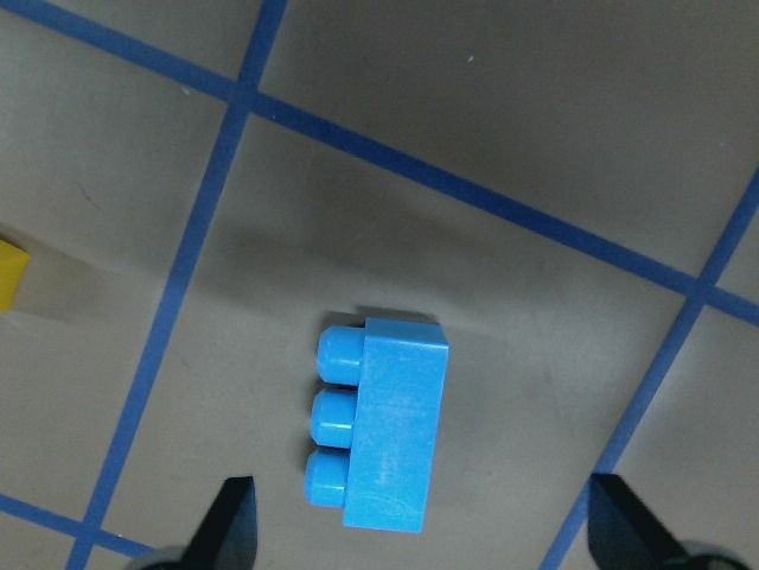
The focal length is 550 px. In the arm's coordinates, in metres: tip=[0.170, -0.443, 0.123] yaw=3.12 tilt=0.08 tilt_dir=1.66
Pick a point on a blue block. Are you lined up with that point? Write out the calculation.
Blue block: pixel (375, 428)
Going straight down, the gripper lands at: (410, 385)
Gap right in the image ≈ -0.016 m
Gap up in the image ≈ -0.019 m
Image right, in the arm's axes = (cos(yaw), sin(yaw)) = (cos(3.12), sin(3.12)) = (-1.000, 0.022)
Image up, in the arm's axes = (-sin(yaw), cos(yaw)) = (-0.022, -1.000)
Move = gap right · image right + gap up · image up = -0.016 · (-1.000, 0.022) + (-0.019) · (-0.022, -1.000) = (0.016, 0.019) m
Goal = tip + move = (0.170, -0.443) + (0.016, 0.019) = (0.186, -0.424) m
Length of the move = √(0.016² + 0.019²) = 0.025 m
Lined up (within 0.02 m)? 0.025 ≥ 0.02, so no
